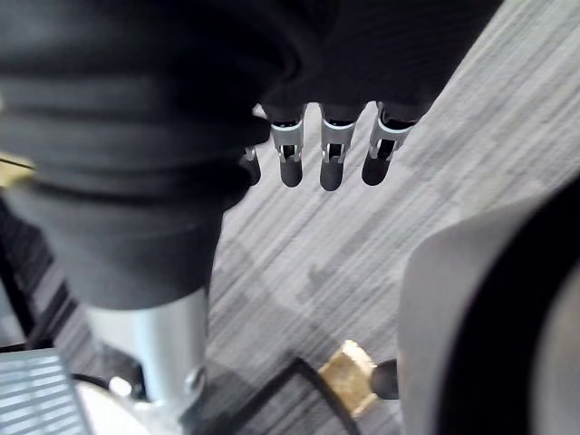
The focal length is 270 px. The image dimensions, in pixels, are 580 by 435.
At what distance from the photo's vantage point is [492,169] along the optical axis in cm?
54.6

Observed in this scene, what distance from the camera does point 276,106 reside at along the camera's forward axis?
89mm

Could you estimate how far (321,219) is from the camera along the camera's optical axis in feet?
2.198

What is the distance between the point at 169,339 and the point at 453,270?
6.60 inches

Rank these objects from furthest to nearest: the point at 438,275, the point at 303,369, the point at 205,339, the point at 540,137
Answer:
the point at 303,369 > the point at 540,137 > the point at 438,275 > the point at 205,339

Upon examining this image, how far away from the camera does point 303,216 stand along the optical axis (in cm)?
68.8

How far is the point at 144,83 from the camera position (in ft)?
0.140

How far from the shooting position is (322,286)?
658 millimetres

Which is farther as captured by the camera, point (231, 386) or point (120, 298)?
point (231, 386)

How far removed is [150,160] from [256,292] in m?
0.702

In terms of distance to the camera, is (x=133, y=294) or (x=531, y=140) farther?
(x=531, y=140)

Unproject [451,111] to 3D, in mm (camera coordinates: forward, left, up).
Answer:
(582, -360, 250)

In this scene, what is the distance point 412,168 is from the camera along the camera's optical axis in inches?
23.65

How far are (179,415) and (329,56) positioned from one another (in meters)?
0.119

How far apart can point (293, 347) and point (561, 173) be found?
0.659 metres

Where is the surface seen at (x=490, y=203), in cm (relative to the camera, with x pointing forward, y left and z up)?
(54.1, -41.2, 4.9)

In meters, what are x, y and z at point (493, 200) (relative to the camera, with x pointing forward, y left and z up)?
(0.540, -0.417, 0.055)

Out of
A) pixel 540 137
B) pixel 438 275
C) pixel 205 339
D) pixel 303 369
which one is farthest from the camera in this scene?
pixel 303 369

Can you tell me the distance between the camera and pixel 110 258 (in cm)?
6.1

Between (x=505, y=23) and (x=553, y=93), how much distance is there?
0.182m

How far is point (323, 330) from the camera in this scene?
0.648 meters

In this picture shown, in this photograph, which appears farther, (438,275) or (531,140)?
(531,140)

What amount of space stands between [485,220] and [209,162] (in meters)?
0.196
